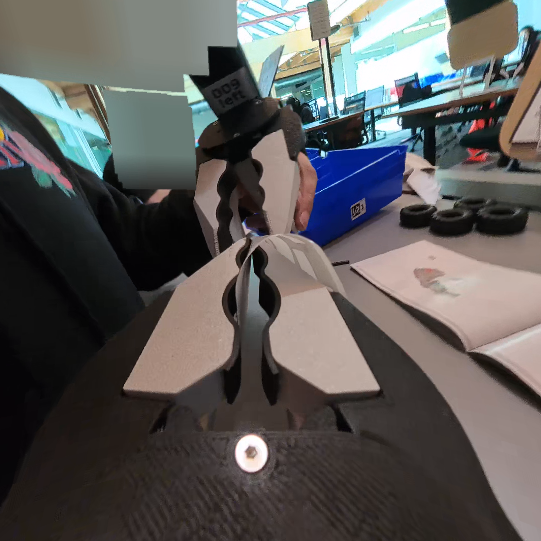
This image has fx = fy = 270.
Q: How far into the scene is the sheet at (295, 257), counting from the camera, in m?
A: 0.117 m
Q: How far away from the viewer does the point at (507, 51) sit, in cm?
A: 146.0 cm
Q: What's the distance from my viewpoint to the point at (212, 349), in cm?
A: 7.4 cm
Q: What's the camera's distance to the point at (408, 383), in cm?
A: 6.9 cm
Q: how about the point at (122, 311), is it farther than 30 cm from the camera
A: nope
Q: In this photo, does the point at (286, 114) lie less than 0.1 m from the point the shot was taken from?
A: nope
